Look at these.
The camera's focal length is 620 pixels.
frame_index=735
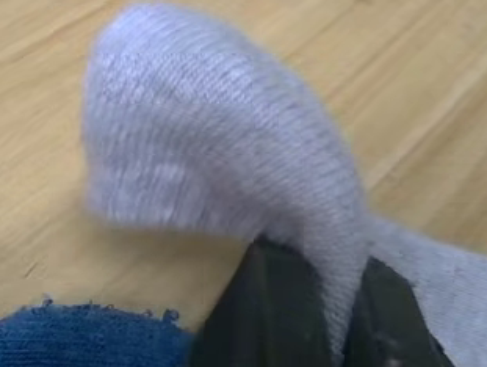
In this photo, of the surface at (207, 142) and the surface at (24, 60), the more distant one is the surface at (24, 60).
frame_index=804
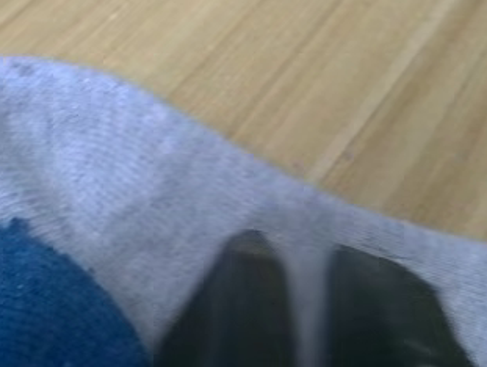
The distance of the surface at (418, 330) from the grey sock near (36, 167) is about 71 mm.
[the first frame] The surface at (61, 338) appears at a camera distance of 88 mm.
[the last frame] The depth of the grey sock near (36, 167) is 109 mm.
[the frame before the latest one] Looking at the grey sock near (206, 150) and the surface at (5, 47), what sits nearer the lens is the grey sock near (206, 150).
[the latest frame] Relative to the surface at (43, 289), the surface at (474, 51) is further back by 61 mm.
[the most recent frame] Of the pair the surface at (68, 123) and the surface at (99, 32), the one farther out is the surface at (99, 32).
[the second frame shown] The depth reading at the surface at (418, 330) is 71 mm.
